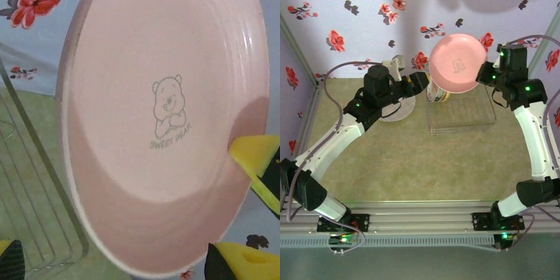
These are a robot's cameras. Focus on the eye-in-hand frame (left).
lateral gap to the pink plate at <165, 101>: right: 3 cm
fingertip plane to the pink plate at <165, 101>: 12 cm
